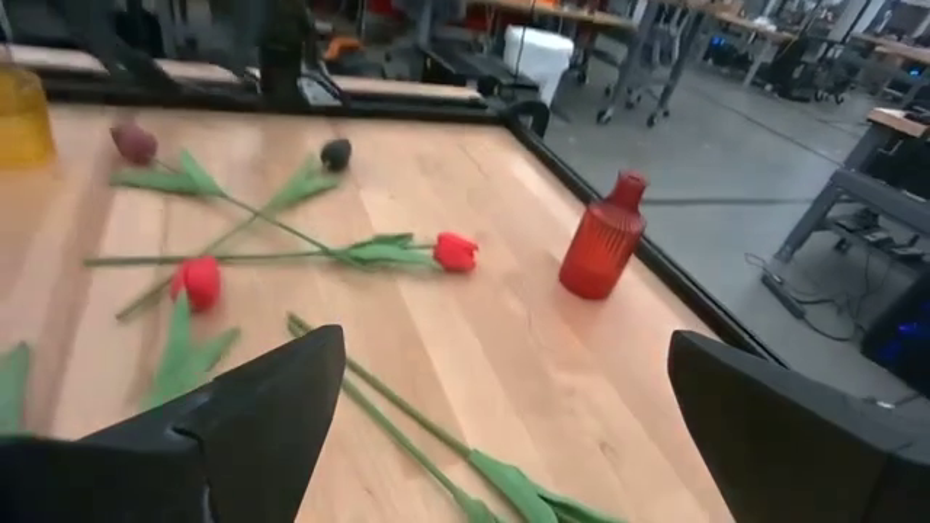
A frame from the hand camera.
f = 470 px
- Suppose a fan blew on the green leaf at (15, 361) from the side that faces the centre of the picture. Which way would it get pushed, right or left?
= left
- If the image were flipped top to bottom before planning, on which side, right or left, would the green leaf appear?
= left
